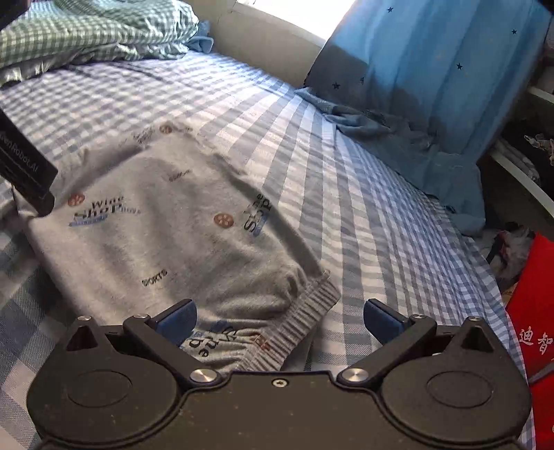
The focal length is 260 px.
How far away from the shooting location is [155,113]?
0.341 meters

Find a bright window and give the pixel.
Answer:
(294, 13)

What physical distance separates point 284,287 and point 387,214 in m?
0.374

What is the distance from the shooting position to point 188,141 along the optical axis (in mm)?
261

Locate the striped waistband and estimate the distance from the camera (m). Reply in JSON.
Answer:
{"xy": [305, 307], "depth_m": 0.192}

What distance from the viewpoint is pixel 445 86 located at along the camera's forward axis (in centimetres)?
90.8

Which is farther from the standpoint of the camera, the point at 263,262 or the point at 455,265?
the point at 455,265

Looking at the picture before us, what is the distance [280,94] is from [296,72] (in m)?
0.337

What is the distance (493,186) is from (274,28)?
1.348 m

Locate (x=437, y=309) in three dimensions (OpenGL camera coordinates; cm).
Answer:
(24.6, -11.2, -34.3)

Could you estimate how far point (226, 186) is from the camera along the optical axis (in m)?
0.236

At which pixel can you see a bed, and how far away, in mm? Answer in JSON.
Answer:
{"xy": [346, 180], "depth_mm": 501}

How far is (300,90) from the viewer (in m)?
0.911

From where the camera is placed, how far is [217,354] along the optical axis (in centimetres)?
15.0

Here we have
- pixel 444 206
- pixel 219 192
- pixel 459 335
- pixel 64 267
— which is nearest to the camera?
pixel 459 335

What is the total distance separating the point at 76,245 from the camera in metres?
0.148

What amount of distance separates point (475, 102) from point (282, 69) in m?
0.977

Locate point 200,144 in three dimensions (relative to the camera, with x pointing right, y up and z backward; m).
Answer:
(-0.087, 0.103, -0.262)

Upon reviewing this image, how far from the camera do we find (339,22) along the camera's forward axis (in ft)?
2.578

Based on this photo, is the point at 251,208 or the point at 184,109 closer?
the point at 251,208
